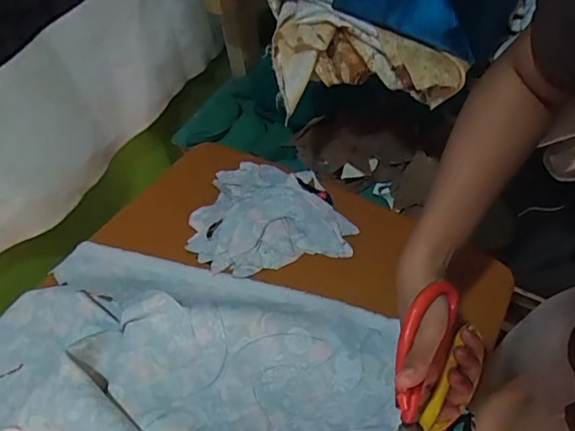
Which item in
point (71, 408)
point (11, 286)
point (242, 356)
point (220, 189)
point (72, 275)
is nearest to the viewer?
point (71, 408)

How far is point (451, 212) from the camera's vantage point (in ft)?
1.330

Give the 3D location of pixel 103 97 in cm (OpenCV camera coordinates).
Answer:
(-28.2, -17.9, 78.6)

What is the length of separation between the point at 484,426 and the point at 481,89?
37.1 centimetres

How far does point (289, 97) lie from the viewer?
61.8cm

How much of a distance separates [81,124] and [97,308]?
338 millimetres

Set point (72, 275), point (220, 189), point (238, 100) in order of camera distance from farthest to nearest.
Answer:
point (238, 100) → point (220, 189) → point (72, 275)

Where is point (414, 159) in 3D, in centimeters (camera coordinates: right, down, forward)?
(20.0, -8.7, 78.7)

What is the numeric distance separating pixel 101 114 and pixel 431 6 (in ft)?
1.689

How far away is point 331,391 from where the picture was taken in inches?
18.20

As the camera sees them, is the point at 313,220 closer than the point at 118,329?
No

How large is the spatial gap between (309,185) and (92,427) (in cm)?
37.4

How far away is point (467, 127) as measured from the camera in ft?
1.315

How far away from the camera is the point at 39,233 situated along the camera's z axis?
0.749m

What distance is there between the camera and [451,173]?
1.323 feet

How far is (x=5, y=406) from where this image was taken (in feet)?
1.614

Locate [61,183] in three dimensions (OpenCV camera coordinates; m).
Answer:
(-0.331, -0.046, 0.743)

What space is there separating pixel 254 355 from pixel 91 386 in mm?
153

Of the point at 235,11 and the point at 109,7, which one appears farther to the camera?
the point at 235,11

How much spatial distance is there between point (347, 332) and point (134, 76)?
0.566m

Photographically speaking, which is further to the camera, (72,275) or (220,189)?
(220,189)

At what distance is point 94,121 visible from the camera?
77.9 centimetres

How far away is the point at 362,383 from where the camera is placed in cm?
46.7
